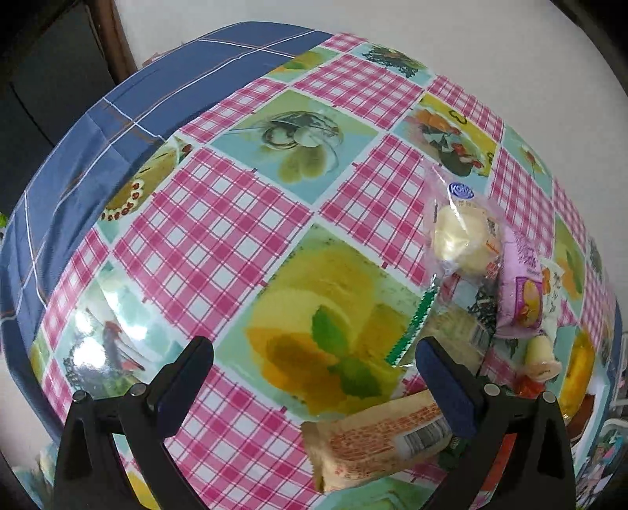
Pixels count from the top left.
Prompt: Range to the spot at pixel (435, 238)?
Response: 14.6 cm.

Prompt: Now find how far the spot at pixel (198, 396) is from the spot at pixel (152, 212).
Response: roughly 14.7 cm

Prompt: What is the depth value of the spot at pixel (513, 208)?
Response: It's 19.6 cm away.

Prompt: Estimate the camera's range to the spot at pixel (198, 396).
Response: Somewhere near 13.2 cm.

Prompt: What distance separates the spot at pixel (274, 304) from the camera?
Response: About 15.5 cm from the camera.

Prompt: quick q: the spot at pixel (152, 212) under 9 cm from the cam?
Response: Nope

